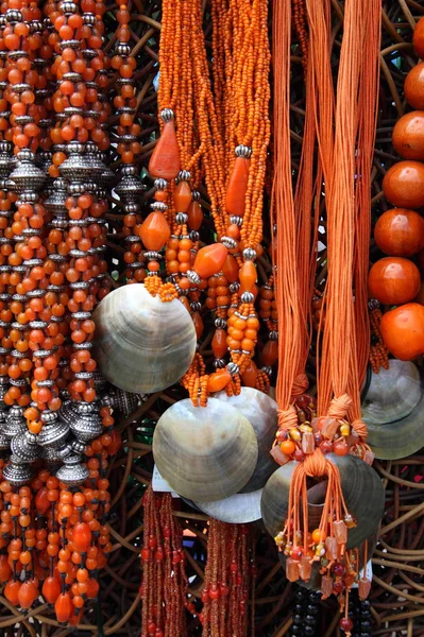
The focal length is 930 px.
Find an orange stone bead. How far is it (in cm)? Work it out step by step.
Location: (237, 187)
Edge pixels: (234, 213), (242, 157)
Size in the image = √((242 - 234)² + (213 - 157)²) = 57 px
Physical size ≈ 3.6 cm
Depth = focal length · physical size / size in the image = 930 · 3.6 / 57 = 58.7 cm
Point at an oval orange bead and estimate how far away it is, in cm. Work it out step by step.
Location: (166, 154)
Edge pixels: (163, 178), (171, 120)
Size in the image = √((171 - 163)² + (178 - 120)²) = 59 px
Physical size ≈ 3.8 cm
Depth = focal length · physical size / size in the image = 930 · 3.8 / 59 = 59.9 cm
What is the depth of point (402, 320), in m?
0.58
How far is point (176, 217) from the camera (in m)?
0.60
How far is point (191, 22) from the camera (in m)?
0.60
